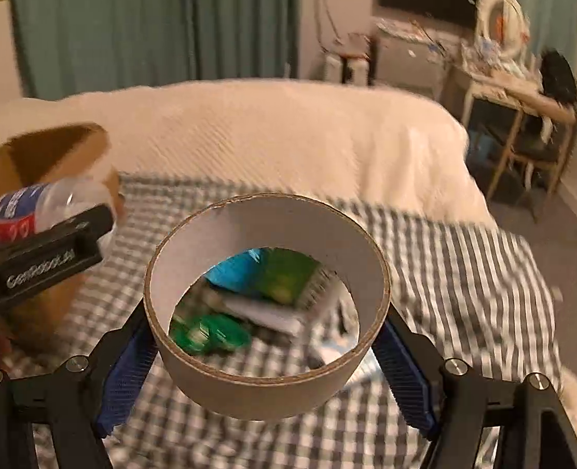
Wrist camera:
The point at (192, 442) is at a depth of 220 millimeters.
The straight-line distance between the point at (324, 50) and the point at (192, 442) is 2299 millimeters.
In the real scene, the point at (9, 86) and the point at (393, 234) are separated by 1313 millimeters, point to point.
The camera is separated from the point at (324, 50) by 1964 millimeters.
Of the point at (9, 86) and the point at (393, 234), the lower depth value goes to the point at (393, 234).
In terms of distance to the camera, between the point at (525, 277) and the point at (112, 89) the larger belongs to the point at (112, 89).
